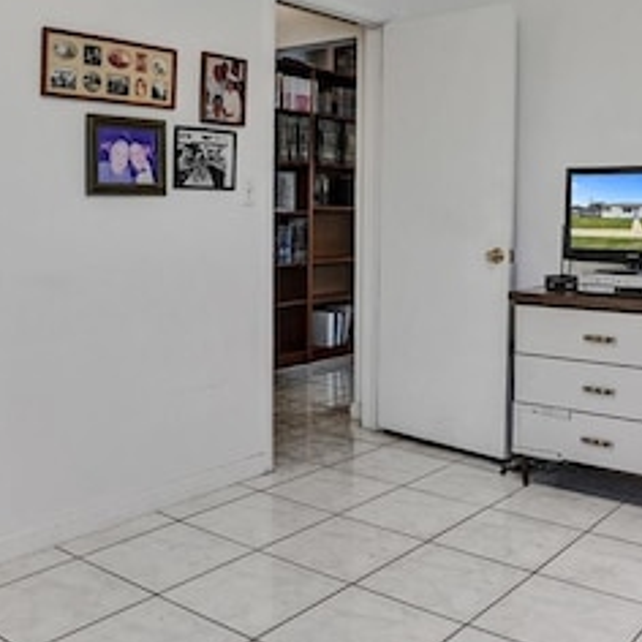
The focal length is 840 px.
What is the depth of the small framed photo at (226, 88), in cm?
334.8
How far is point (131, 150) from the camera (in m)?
2.998
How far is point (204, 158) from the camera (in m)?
3.277
